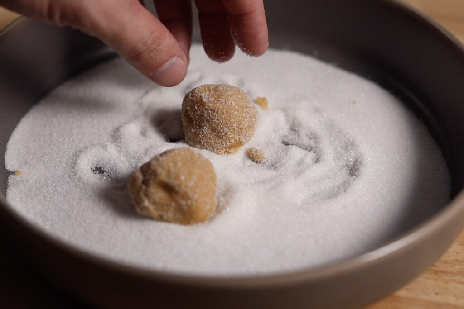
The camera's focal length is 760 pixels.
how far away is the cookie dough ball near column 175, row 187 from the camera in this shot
Looks like 327mm.
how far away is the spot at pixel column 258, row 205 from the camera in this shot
Looks like 346mm.
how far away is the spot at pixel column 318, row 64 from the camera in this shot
Looks like 453mm.
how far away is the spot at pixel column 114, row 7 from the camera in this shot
Looks like 338mm.
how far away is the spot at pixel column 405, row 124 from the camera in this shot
Looks like 407mm.
